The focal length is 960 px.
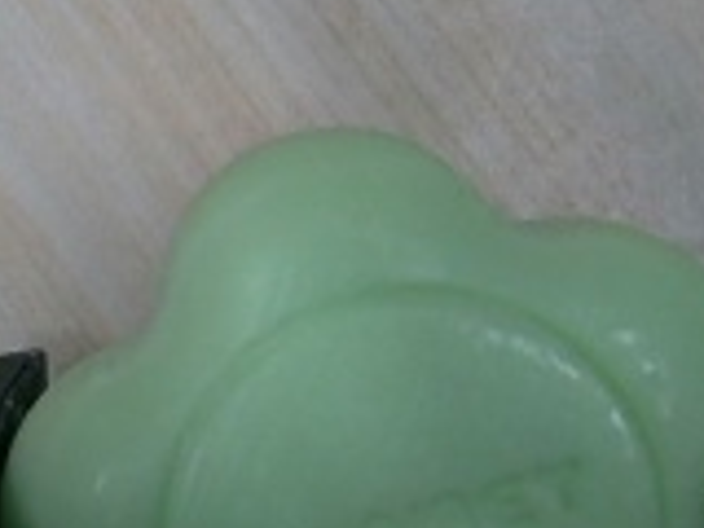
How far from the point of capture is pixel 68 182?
0.104 meters

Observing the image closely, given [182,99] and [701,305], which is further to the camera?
[182,99]

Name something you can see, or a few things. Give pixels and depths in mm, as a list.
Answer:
- green flower-shaped soap (407, 521): 67 mm

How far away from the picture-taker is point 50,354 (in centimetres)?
10.3

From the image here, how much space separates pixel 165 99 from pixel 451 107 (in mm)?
32

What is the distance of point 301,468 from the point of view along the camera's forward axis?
0.067 meters

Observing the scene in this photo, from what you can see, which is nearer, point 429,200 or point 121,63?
point 429,200

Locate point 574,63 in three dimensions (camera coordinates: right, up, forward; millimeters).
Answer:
(24, 22, 112)

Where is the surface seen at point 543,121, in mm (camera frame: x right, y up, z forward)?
(21, 16, 111)

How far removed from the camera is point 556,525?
69 mm

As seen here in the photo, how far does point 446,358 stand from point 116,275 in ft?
0.162

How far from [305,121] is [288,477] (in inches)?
2.02

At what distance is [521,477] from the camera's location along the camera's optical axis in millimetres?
69

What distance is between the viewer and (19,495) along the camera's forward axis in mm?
72

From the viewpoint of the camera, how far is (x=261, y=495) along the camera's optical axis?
2.62 inches

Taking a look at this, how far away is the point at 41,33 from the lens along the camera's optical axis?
0.105 metres
